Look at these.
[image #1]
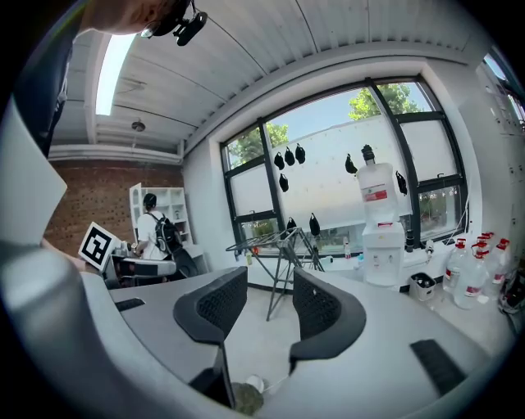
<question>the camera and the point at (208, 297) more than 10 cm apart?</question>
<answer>no</answer>
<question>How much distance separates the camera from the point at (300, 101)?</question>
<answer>141 cm</answer>
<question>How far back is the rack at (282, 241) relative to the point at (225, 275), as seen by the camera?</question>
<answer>79 cm</answer>
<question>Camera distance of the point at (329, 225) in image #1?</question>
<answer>146 cm</answer>
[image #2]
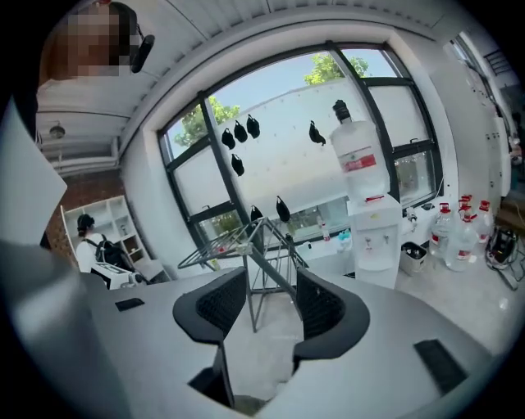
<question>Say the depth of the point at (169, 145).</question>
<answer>144 cm</answer>
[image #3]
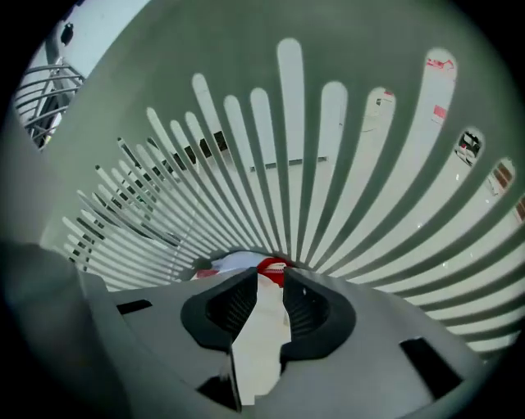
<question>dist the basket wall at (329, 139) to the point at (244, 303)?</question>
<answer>38 cm</answer>
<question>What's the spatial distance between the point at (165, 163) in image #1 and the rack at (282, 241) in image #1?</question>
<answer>290 cm</answer>
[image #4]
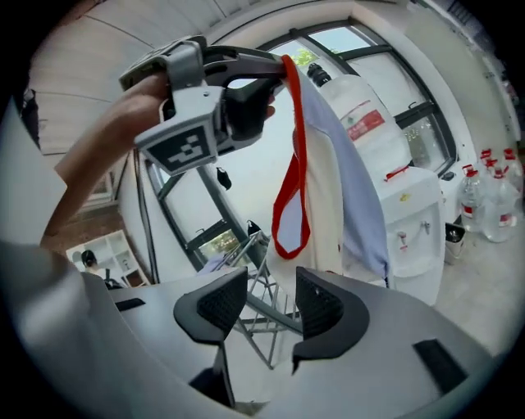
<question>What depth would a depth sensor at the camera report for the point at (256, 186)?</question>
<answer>113 cm</answer>
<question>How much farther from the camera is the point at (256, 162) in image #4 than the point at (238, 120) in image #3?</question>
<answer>82 cm</answer>
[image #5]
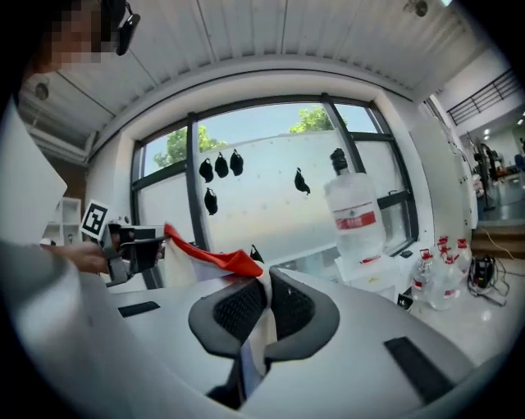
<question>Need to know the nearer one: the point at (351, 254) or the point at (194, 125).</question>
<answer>the point at (351, 254)</answer>
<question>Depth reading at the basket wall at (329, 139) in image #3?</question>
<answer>29 cm</answer>
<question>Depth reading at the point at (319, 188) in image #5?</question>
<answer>116 cm</answer>
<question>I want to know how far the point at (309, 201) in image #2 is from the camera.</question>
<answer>127 cm</answer>
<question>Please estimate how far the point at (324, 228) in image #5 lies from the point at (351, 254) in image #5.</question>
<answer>62 cm</answer>
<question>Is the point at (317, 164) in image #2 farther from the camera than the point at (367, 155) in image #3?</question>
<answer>yes</answer>
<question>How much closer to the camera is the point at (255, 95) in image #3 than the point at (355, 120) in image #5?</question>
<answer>105 cm</answer>
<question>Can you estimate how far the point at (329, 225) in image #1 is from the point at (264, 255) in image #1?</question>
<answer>113 cm</answer>
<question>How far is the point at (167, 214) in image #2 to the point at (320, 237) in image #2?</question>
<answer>193 cm</answer>
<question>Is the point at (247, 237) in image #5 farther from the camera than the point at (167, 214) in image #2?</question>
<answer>no</answer>
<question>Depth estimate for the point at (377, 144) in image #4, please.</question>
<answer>31 cm</answer>
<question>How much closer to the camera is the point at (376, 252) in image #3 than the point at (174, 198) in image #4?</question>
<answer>118 cm</answer>
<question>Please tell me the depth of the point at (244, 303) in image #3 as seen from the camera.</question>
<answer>9 cm</answer>
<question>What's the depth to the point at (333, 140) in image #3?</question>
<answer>29 cm</answer>
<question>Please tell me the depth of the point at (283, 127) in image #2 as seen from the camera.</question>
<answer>112 cm</answer>
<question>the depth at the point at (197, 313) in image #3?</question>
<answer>5 cm</answer>
